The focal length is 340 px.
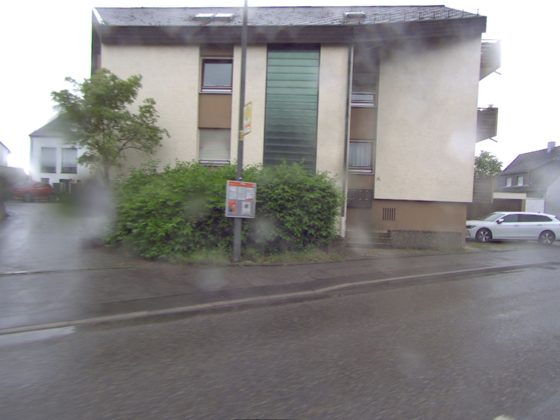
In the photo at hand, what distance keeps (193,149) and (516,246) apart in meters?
13.8

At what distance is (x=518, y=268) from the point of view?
10.4 metres

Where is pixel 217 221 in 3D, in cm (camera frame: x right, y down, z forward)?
(-164, 30, 889)

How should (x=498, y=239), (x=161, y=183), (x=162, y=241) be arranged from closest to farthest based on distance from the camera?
1. (x=162, y=241)
2. (x=161, y=183)
3. (x=498, y=239)

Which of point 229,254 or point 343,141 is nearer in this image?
point 229,254

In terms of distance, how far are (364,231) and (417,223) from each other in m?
3.02

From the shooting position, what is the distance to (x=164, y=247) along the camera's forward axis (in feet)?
27.5

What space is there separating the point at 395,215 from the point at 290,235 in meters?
6.73

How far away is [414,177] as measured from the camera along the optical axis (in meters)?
14.5

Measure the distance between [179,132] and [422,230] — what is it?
9.76m

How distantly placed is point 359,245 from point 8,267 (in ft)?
33.3

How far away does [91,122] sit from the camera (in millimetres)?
11721

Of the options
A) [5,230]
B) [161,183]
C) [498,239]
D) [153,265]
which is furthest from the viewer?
[498,239]

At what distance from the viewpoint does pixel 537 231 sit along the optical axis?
665 inches

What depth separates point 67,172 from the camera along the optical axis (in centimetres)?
3207

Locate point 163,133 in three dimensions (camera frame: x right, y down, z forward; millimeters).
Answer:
(-4503, -2824, 13121)

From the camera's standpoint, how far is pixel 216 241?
897 centimetres

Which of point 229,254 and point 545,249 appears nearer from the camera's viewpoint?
point 229,254

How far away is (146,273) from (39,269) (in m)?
2.22

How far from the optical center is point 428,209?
47.9 ft

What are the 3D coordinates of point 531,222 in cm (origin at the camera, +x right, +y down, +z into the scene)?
(1180, 58, 1682)

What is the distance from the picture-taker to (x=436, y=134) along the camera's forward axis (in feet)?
47.4
